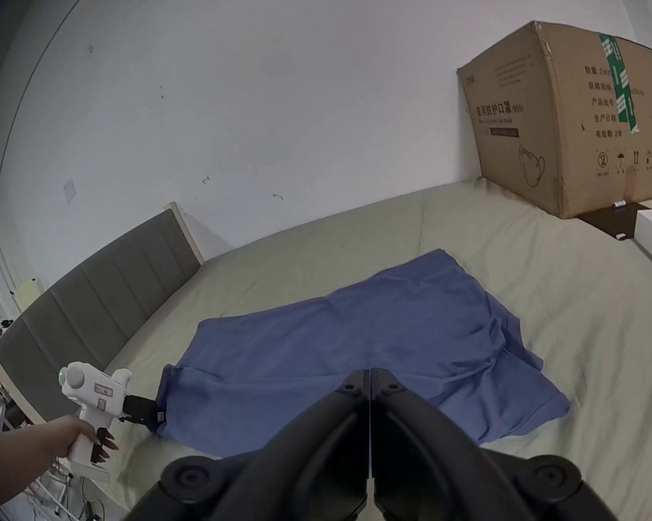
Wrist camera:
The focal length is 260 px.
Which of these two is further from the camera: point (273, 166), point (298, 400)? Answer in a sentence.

Point (273, 166) lies farther out.

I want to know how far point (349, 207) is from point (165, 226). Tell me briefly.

Best guess: 0.938 m.

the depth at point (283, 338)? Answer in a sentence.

It's roughly 0.460 m from the lens.

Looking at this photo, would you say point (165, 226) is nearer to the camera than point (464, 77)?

no

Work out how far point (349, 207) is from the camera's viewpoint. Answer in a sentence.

It's about 1.143 m away.

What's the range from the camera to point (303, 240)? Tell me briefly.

0.964 m, roughly.

